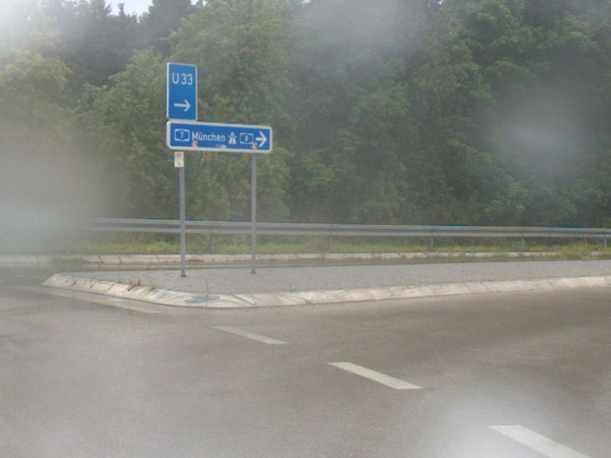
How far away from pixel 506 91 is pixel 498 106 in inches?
80.9

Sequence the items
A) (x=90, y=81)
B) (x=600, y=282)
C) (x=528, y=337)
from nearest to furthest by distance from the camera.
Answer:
(x=528, y=337) < (x=90, y=81) < (x=600, y=282)

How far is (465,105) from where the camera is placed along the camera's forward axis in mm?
38940

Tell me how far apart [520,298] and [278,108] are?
5.18 m

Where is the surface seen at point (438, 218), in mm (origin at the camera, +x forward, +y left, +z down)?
(36947, -4633, -355)

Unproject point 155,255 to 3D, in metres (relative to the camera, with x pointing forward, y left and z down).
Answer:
(17.53, 2.51, 0.43)

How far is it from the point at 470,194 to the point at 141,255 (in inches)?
914

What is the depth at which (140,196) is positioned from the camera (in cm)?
1756

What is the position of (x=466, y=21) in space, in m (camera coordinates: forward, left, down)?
(38.57, -5.89, -7.27)

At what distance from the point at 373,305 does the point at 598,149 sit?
1017 inches

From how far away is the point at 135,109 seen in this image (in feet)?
57.4

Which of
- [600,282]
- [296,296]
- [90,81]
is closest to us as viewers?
[296,296]

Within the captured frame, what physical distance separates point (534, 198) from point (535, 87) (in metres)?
4.64

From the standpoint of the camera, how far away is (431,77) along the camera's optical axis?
121 ft

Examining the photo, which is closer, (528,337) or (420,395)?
(420,395)

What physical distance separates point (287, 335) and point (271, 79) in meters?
4.25

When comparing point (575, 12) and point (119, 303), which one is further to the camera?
point (575, 12)

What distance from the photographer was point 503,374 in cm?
988

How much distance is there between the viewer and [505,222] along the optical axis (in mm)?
37703

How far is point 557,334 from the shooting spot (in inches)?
506

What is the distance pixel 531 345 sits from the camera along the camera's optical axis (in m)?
12.1

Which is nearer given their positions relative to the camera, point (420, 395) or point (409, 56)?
point (420, 395)

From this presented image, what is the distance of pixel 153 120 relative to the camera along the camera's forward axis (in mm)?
17595
